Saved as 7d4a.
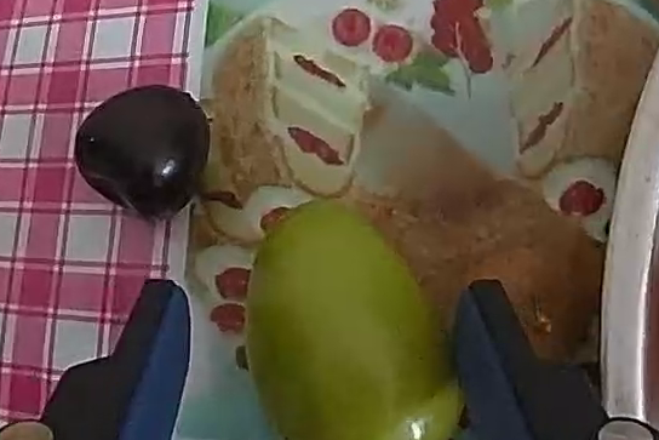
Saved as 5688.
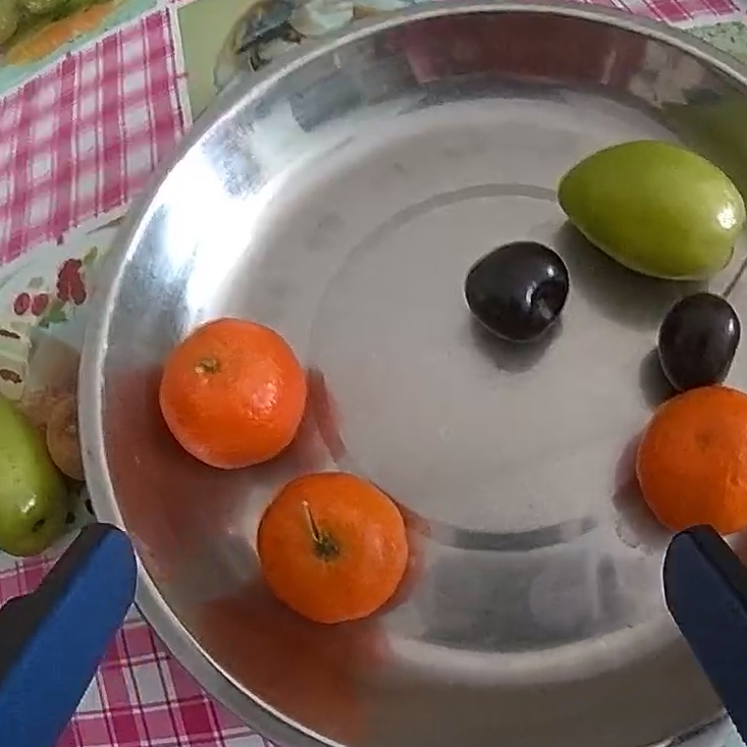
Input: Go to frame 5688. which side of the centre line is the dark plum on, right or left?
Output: Right
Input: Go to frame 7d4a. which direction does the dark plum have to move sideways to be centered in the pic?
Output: Right
